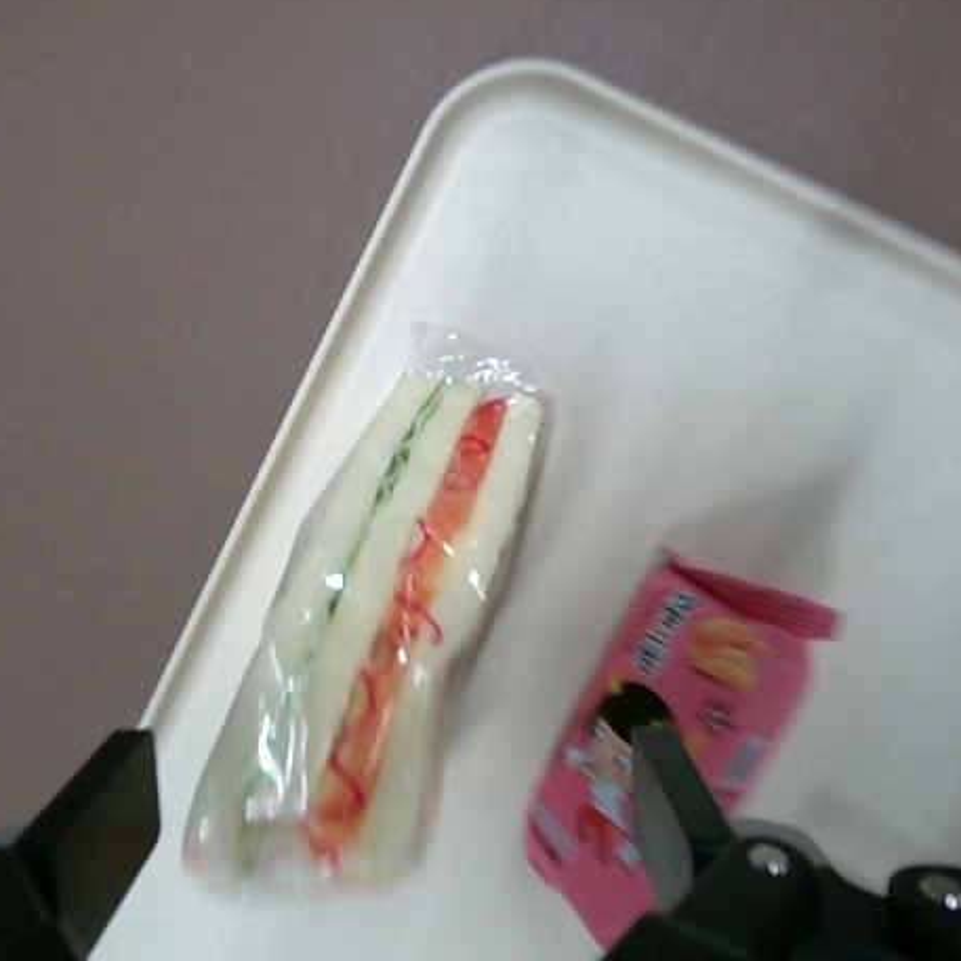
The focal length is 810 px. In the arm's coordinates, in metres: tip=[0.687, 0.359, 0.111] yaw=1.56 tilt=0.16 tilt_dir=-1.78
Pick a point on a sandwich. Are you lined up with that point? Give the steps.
Sandwich: pixel (381, 636)
Going straight down, the gripper lands at: (442, 657)
Offset right in the image ≈ -0.014 m
Offset up in the image ≈ 0.007 m
Image right, in the arm's axes = (cos(yaw), sin(yaw)) = (cos(1.56), sin(1.56)) = (0.011, 1.000)
Image up, in the arm's axes = (-sin(yaw), cos(yaw)) = (-1.000, 0.011)
Move = offset right × image right + offset up × image up = -0.014 × (0.011, 1.000) + 0.007 × (-1.000, 0.011) = (-0.007, -0.014) m
Goal = tip + move = (0.687, 0.359) + (-0.007, -0.014) = (0.680, 0.345) m
Length of the move = √((-0.007)² + (-0.014)²) = 0.016 m
Lined up (within 0.02 m)? 0.016 < 0.02, so yes
